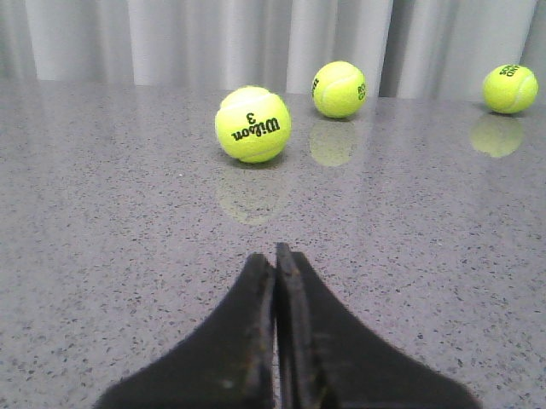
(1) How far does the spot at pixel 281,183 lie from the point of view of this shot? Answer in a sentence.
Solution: The distance between the lens and the spot at pixel 281,183 is 14.2 in.
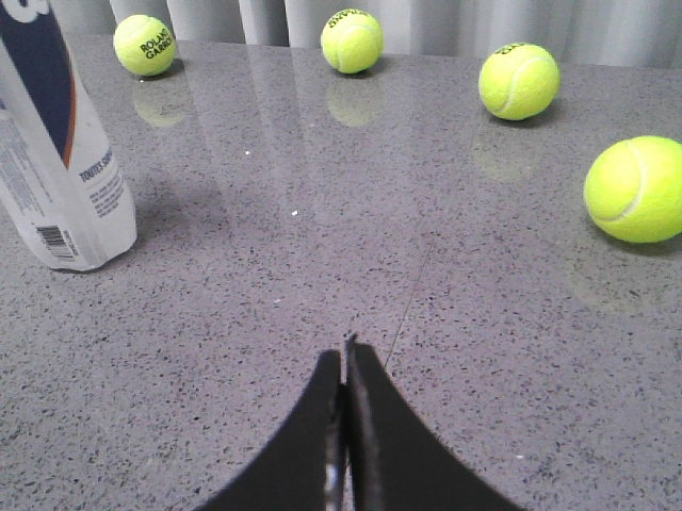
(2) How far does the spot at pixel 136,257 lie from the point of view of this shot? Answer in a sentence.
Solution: The distance between the lens and the spot at pixel 136,257 is 14.5 in.
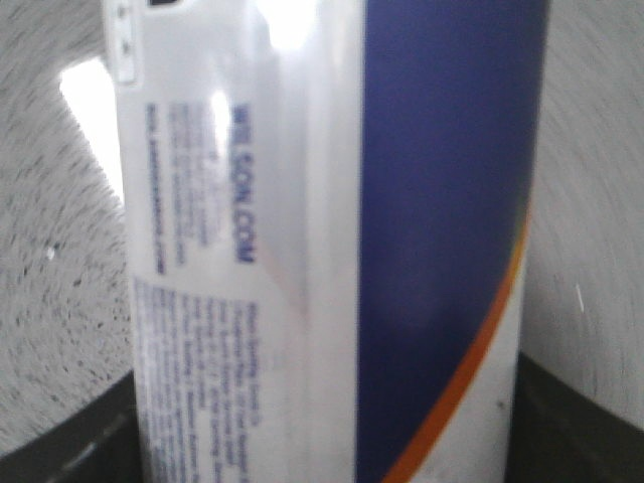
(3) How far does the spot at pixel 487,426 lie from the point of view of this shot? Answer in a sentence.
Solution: The distance between the lens and the spot at pixel 487,426 is 2.8 in.
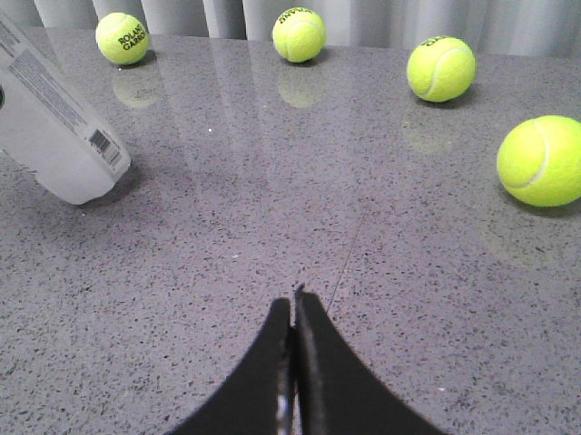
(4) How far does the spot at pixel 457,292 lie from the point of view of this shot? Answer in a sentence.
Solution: The distance between the lens and the spot at pixel 457,292 is 11.3 in.
